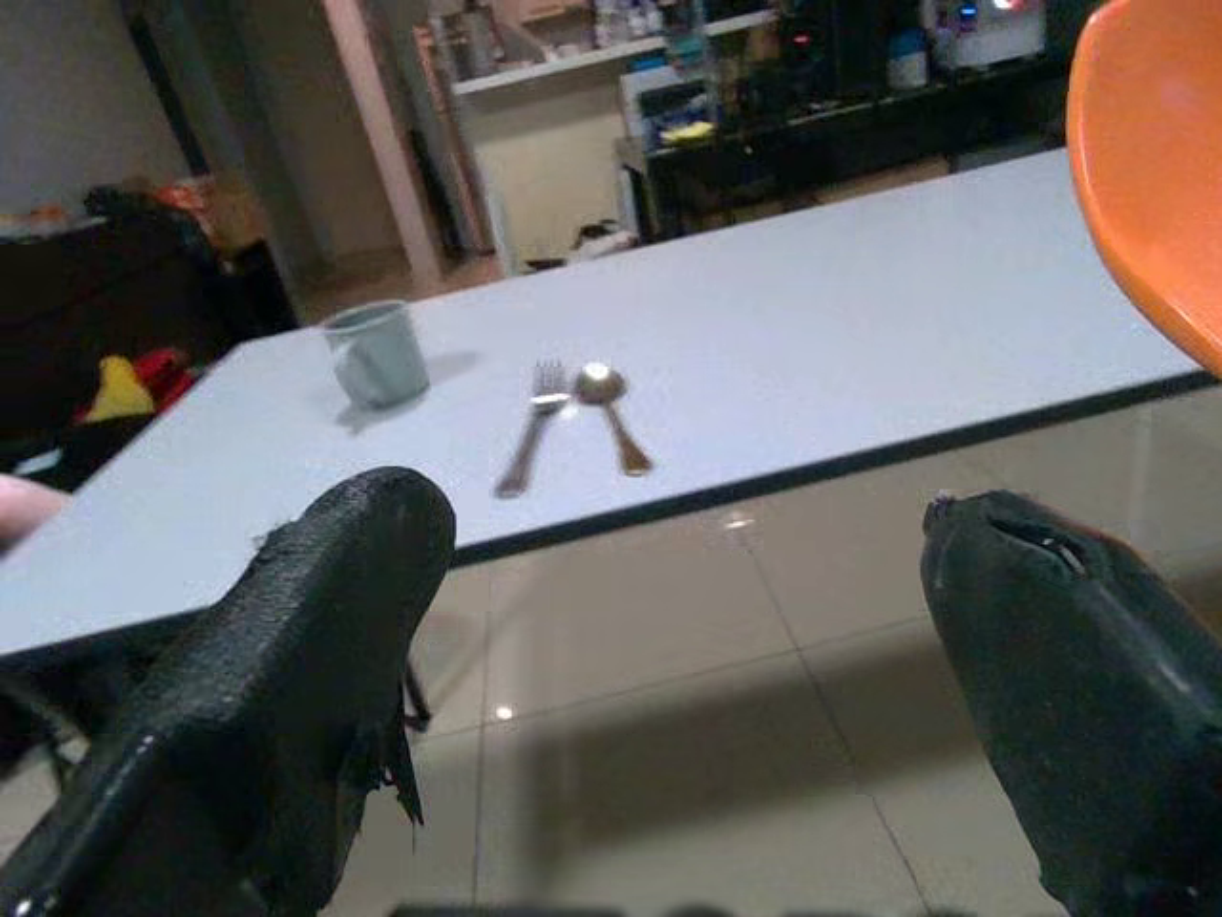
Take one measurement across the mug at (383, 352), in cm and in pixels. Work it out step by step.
True span ≈ 6.8 cm
Opposite edges: (334, 368), (416, 343)
Span in the image = √((416 - 334)² + (368 - 343)²) = 86 px
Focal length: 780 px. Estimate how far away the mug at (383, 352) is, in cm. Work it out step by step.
Distance = focal length × true span / span in the image = 780 × 6.8 / 86 = 61.7 cm
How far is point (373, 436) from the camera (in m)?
0.602
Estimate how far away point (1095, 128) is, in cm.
22.9
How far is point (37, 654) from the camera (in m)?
0.444
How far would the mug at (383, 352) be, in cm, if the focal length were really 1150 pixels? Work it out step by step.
Distance = focal length × true span / span in the image = 1150 × 6.8 / 86 = 90.9 cm
